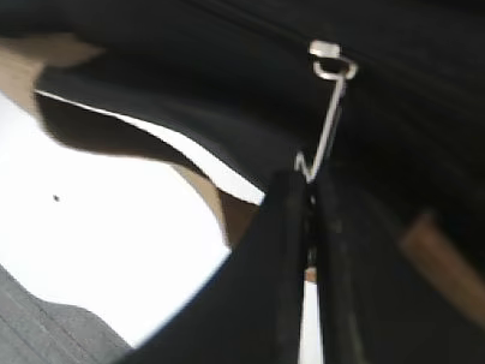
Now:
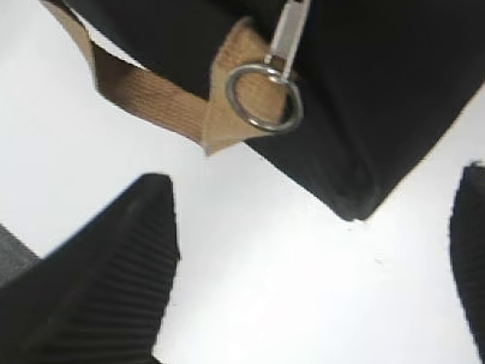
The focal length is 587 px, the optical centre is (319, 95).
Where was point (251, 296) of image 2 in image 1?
out of view
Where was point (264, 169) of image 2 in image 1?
hidden
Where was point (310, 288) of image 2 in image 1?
out of view
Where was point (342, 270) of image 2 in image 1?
out of view
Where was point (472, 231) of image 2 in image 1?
on the gripper
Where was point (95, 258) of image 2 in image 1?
on the gripper
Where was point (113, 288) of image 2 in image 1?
on the gripper
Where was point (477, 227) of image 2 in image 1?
on the gripper
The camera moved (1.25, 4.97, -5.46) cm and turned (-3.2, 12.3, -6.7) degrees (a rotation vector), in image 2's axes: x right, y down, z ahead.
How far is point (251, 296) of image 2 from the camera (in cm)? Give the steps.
Match in image 1: out of view, so can't triangulate
Depth by eye: about 36.5 cm
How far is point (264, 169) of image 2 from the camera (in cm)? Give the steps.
Match in image 1: hidden, so can't triangulate
Depth by eye: about 35.8 cm
